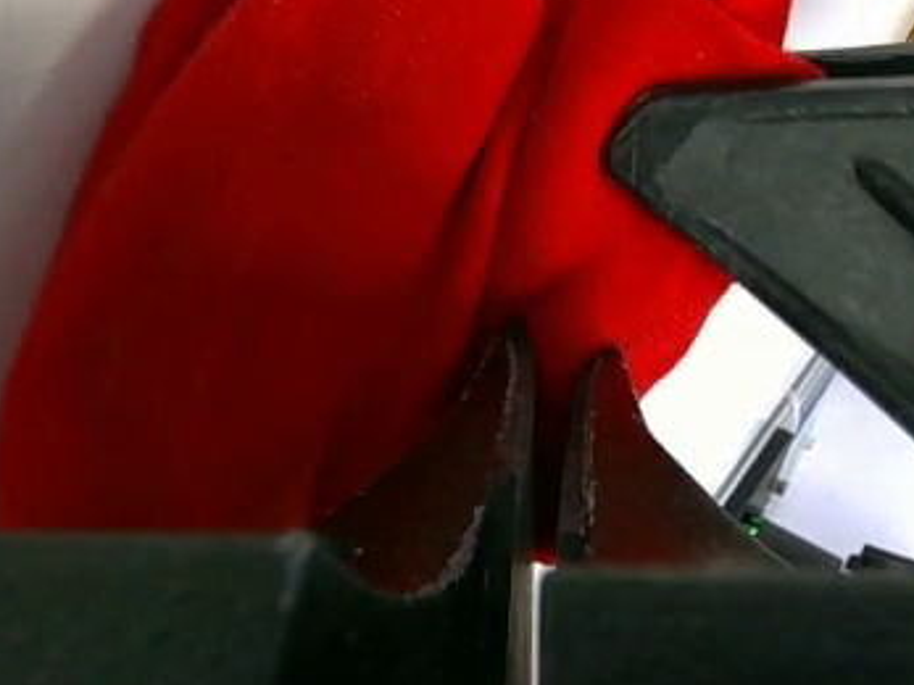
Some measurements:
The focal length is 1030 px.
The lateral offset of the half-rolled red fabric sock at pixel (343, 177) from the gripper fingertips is 2.2 cm to the left.
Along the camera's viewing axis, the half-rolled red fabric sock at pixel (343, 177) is 10.9 cm out.
